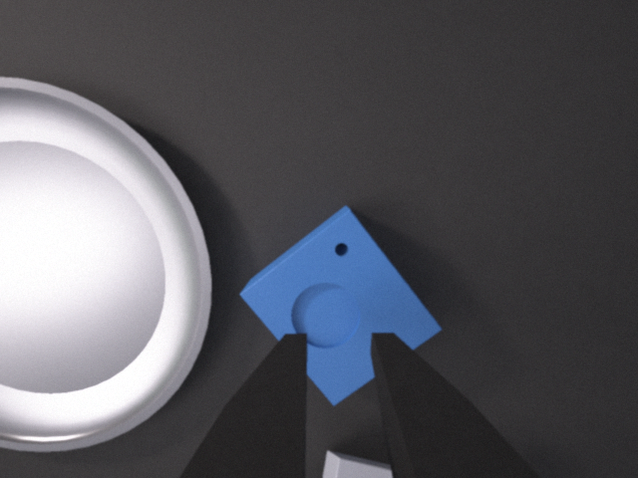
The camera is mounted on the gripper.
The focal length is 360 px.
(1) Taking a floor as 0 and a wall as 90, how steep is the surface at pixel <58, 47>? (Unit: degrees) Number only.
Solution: 0
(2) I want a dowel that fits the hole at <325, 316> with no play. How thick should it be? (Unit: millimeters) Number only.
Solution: 33
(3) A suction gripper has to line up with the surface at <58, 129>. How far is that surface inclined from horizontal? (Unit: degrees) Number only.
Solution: 17
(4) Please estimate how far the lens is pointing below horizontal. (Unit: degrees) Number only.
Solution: 81
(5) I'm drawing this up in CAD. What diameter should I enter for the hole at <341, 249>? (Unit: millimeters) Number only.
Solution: 6
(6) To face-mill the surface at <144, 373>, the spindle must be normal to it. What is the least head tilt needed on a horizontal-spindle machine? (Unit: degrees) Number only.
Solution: 73
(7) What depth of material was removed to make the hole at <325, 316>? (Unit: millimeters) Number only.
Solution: 3
